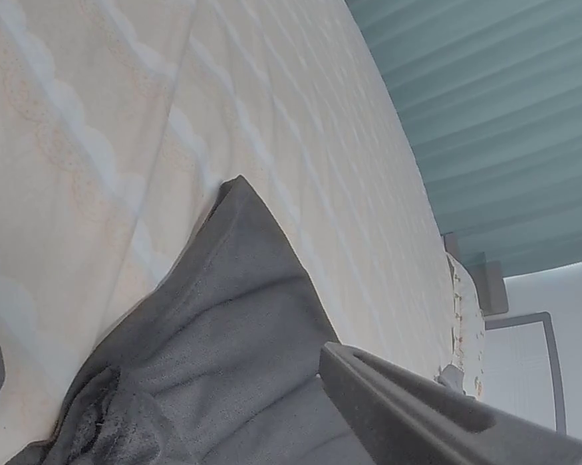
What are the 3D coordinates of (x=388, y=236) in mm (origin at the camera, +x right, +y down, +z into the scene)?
(175, 8, 649)

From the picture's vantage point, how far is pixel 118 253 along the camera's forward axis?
0.150 meters

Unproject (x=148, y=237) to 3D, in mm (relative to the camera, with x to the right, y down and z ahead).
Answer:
(-74, 4, 172)

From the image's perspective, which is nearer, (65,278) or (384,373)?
(384,373)

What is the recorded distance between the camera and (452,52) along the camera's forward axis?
1.363 metres

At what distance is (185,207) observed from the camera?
200mm

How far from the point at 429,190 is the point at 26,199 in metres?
1.889

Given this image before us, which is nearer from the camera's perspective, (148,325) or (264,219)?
(148,325)

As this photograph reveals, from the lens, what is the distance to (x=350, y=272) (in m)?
0.437

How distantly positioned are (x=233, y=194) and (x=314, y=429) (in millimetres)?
214

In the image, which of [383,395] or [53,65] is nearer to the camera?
[383,395]

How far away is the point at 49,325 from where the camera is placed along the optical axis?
0.378ft

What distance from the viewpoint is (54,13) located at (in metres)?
0.130

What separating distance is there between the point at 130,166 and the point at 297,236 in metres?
0.191

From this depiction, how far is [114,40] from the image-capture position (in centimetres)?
16.7

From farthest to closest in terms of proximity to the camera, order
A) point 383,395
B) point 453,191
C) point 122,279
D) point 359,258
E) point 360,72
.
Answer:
point 453,191
point 360,72
point 359,258
point 122,279
point 383,395

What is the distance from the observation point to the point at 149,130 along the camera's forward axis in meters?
0.176

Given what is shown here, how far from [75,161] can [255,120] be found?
18.7 cm

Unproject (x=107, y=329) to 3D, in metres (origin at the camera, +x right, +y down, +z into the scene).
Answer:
(-0.081, 0.047, 0.143)

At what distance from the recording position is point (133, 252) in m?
0.162

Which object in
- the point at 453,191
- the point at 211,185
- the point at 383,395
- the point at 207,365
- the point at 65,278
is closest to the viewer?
the point at 383,395
